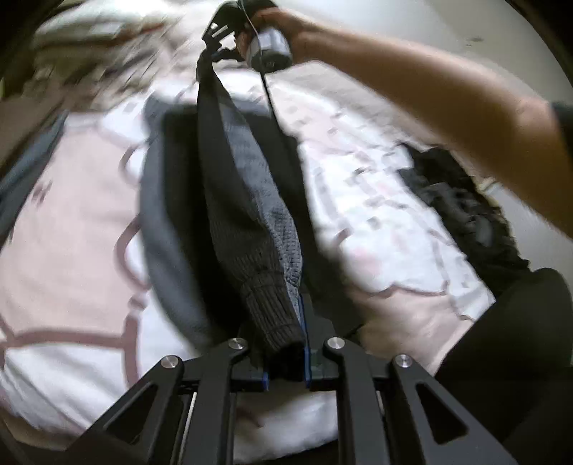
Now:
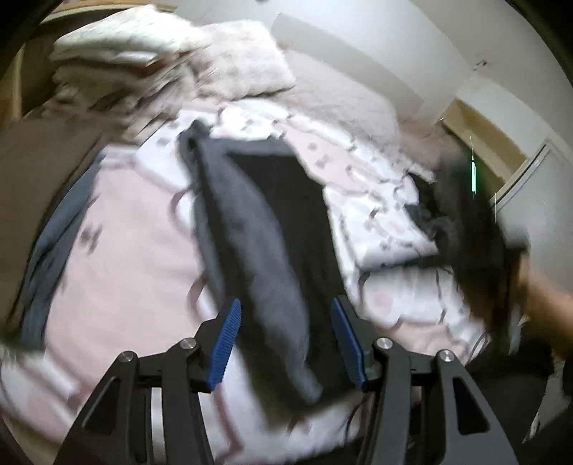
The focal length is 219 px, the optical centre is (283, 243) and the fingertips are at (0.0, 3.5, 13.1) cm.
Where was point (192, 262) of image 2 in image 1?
[130, 208]
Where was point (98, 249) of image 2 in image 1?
[45, 202]
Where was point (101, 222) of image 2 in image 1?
[52, 178]
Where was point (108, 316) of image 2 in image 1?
[40, 264]
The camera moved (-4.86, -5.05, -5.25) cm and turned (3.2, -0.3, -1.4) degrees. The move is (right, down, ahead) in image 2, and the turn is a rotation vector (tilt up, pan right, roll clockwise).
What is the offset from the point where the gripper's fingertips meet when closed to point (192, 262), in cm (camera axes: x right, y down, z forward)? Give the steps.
Same point in image 1: (130, 208)
Lens distortion: too large to triangulate
Depth ≈ 23.5 cm
Right of the camera ≈ -10.4 cm
Down from the camera ≈ 2.2 cm
From the fingertips = (right, down, depth) − fingertips = (-10.4, 2.2, 23.5) − (0.0, 3.5, 13.1) = (-10.4, -1.3, 10.4) cm
Between the fingers? no
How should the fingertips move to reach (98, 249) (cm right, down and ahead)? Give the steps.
Same point in image 1: (45, 202)
Lens distortion: too large to triangulate
Depth ≈ 18.1 cm
Right of the camera ≈ -20.9 cm
Down from the camera ≈ 0.7 cm
From the fingertips = (right, down, depth) − fingertips = (-20.9, 0.7, 18.1) − (0.0, 3.5, 13.1) = (-20.9, -2.8, 5.0) cm
Between the fingers? no
